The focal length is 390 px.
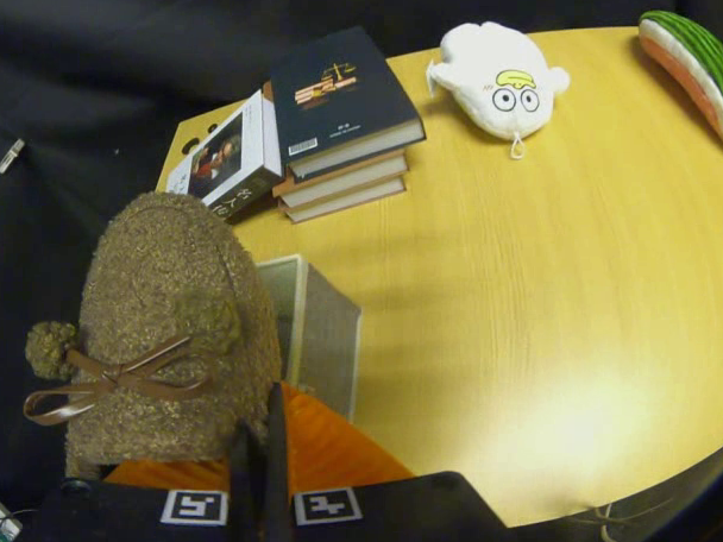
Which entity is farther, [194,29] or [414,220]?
[194,29]

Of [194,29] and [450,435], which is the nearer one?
[450,435]

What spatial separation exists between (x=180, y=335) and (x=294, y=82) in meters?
0.488

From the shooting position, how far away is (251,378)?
0.418 ft

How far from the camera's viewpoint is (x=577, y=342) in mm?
361

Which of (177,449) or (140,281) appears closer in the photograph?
(177,449)

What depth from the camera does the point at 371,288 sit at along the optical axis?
18.18 inches

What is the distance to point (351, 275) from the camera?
0.476 metres

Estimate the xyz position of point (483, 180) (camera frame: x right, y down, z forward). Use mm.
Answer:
(161, -126, 473)

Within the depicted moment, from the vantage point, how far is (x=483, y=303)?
16.31 inches

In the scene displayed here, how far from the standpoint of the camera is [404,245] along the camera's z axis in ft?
1.552

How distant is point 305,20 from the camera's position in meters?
0.583

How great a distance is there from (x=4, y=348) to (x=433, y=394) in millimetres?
905

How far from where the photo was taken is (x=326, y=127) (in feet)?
1.373

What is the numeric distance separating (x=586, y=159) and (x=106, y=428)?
55.3cm

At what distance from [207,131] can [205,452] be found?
77.0cm

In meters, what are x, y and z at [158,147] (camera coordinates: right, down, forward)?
(-0.496, -0.352, 0.830)
